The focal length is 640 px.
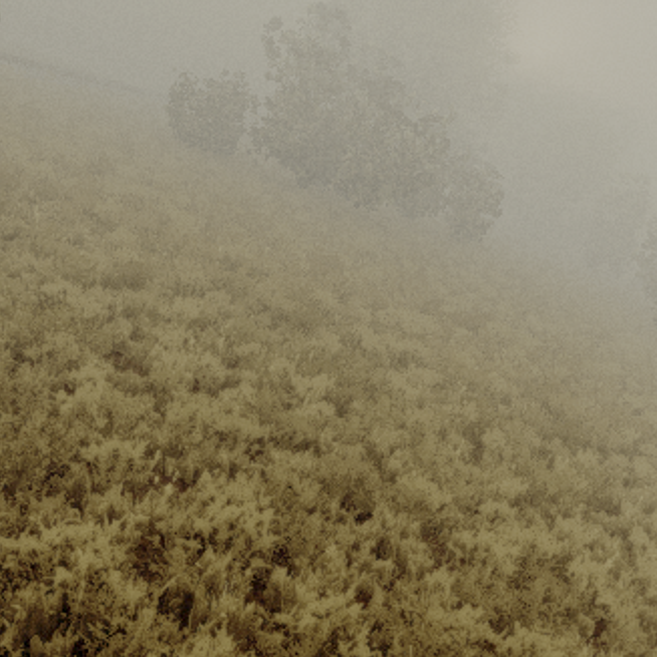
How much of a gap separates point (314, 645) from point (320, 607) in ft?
1.22

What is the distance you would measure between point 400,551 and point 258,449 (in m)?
1.91

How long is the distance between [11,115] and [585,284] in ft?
86.2

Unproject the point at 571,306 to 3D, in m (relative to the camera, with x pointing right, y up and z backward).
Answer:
(8.65, 0.79, -21.52)

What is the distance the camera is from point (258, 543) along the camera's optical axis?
5.31 m

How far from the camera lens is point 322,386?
839 cm

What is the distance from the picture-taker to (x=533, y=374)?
1291cm

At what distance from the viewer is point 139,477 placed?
6.26 meters

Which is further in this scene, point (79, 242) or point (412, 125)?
point (412, 125)

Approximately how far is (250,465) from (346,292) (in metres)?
8.48

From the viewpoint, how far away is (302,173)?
29.0m

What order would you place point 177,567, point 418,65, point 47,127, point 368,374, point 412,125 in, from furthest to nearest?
point 418,65 → point 412,125 → point 47,127 → point 368,374 → point 177,567

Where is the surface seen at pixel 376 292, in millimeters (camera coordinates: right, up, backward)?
(1176, 808, -14374)

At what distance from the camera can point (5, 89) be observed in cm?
2694

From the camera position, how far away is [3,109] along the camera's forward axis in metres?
20.4

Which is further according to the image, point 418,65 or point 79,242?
point 418,65

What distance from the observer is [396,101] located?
28.0 metres

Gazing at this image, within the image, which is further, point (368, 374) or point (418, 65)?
point (418, 65)

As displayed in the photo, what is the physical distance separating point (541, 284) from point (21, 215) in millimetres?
20706

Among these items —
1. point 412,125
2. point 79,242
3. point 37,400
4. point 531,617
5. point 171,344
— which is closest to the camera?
point 531,617

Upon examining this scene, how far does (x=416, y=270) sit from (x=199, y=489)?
14.3 meters

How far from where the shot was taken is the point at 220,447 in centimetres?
745
